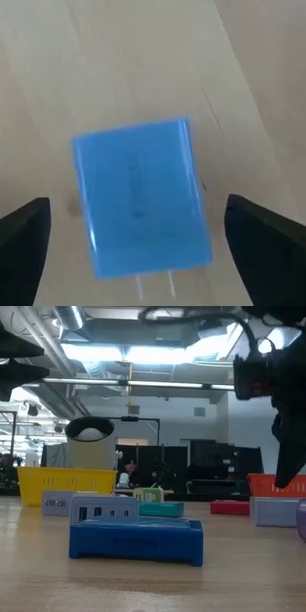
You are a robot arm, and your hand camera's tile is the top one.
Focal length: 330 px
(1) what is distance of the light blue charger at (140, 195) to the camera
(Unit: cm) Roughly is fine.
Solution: 11 cm
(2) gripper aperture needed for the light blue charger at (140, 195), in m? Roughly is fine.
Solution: 0.04 m
